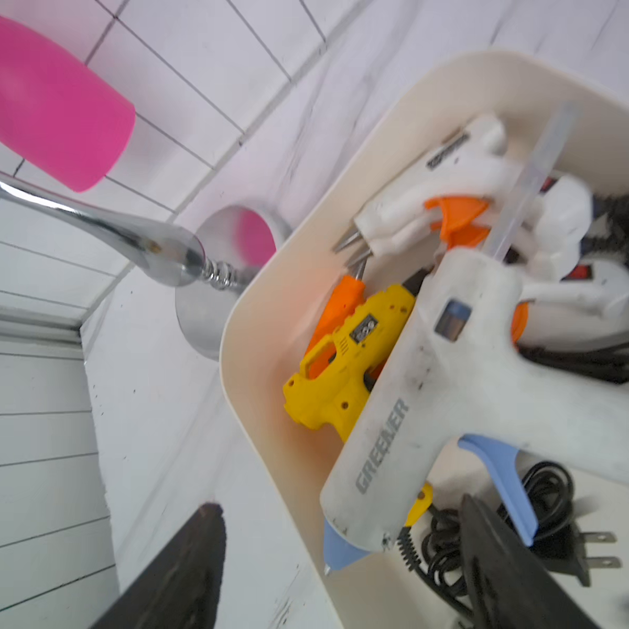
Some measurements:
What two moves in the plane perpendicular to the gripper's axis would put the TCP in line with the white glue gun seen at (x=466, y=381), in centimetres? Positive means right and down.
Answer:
[5.5, -0.3]
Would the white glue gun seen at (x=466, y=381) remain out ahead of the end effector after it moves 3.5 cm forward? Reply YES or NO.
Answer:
YES
